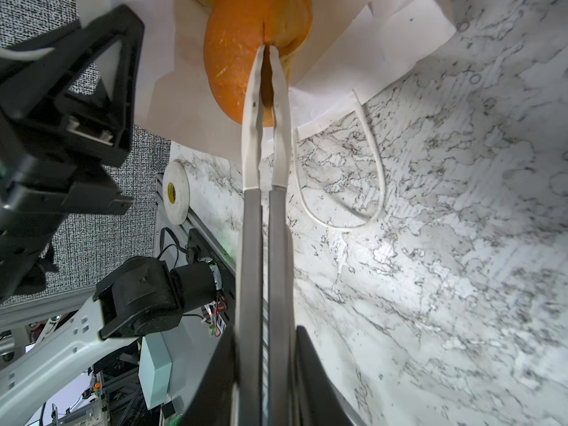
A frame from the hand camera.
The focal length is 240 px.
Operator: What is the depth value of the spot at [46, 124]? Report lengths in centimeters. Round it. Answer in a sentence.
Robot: The range from the camera to the spot at [46, 124] is 11 centimeters.
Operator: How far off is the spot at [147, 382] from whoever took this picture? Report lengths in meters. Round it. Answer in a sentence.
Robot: The spot at [147, 382] has a depth from the camera of 0.60 meters.
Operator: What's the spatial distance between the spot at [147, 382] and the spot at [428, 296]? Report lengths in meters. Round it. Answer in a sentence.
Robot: The spot at [428, 296] lies at a distance from the spot at [147, 382] of about 0.72 meters.
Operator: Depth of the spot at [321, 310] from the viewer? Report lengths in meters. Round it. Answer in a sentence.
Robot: Along the camera's viewing axis, the spot at [321, 310] is 0.24 meters out.
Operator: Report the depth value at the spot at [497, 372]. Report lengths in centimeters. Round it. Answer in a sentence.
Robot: From the lens, the spot at [497, 372] is about 15 centimeters away.
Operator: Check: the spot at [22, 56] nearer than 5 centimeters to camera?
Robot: no
